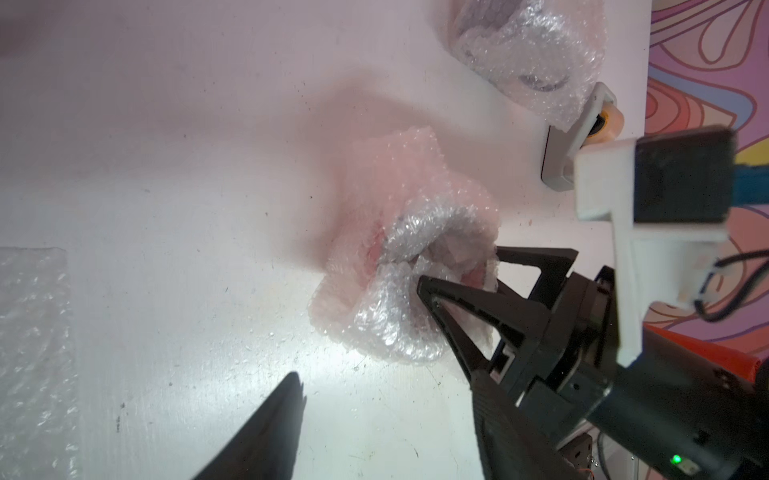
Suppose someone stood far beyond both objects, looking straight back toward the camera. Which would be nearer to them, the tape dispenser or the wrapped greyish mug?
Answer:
The tape dispenser.
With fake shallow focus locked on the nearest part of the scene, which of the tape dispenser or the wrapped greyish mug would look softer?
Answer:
The tape dispenser.
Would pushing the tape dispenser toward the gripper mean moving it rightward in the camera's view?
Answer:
No.
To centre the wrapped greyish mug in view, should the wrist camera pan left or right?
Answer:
Right.
